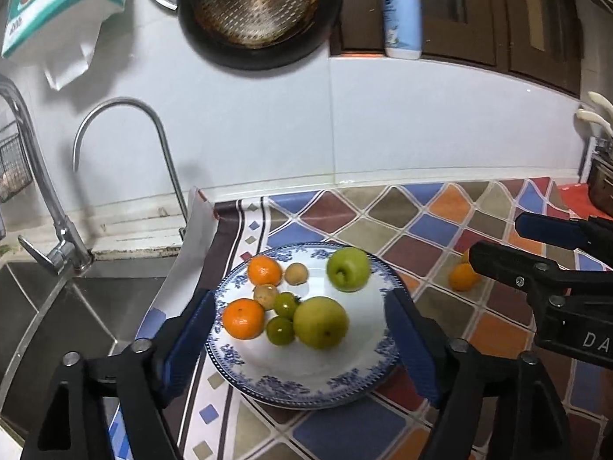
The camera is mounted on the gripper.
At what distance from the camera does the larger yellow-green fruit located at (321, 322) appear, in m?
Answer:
0.218 metres
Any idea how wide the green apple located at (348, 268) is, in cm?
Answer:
4.9 centimetres
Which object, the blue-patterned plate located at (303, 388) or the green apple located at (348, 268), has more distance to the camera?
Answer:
The green apple
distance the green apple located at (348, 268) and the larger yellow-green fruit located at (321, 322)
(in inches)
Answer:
2.9 inches
